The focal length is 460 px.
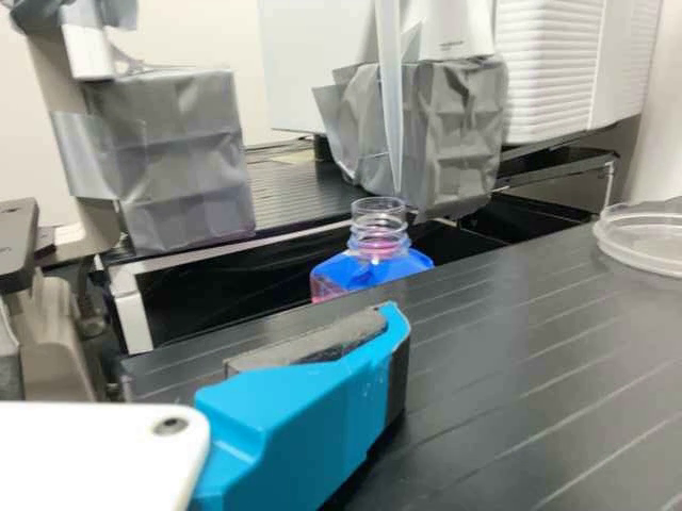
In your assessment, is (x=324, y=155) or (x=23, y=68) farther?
(x=23, y=68)

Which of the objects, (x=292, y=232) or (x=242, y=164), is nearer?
(x=242, y=164)

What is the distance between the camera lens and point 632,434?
14.6cm

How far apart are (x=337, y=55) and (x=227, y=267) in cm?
33.2

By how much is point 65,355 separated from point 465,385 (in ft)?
0.85

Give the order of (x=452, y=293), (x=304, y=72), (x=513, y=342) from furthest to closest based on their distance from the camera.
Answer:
(x=304, y=72), (x=452, y=293), (x=513, y=342)

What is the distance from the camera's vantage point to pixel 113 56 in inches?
10.42

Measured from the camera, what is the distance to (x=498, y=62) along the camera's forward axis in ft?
1.25

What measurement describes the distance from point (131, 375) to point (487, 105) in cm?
33.6

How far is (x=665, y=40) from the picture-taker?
23.30 inches

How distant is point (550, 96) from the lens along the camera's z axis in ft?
1.38

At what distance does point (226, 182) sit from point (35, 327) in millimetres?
152

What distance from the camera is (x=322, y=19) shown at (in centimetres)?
54.1

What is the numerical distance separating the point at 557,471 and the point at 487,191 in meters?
0.32

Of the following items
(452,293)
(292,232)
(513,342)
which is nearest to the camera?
(513,342)

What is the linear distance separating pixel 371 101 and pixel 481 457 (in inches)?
13.42

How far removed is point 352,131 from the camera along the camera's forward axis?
1.569 ft

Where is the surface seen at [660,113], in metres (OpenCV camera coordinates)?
(0.420, -0.189, 0.619)

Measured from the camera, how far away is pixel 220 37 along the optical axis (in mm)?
889

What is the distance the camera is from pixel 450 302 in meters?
0.24

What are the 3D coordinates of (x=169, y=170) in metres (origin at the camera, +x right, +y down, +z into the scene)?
(-0.113, -0.056, 0.308)

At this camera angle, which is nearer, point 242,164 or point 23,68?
point 242,164

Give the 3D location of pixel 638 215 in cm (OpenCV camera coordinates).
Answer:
(20.4, -2.8, 32.2)
